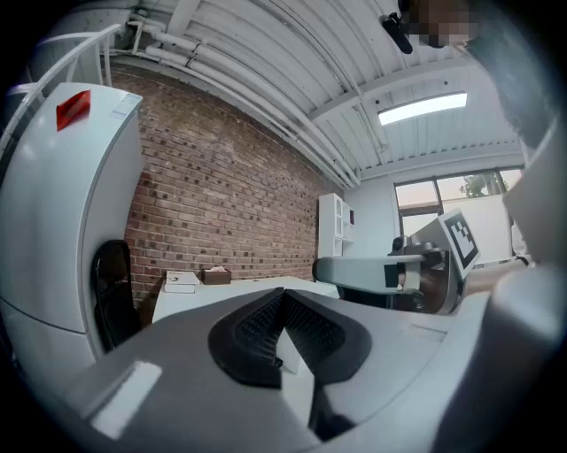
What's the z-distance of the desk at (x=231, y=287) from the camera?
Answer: 34.6 in
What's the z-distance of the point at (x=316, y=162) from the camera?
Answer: 92.3 in
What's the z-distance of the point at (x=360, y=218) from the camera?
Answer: 112.7 in
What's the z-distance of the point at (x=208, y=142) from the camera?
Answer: 40.5 in
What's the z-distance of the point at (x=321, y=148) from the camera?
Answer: 76.0 in
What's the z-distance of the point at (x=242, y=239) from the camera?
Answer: 48.0 in
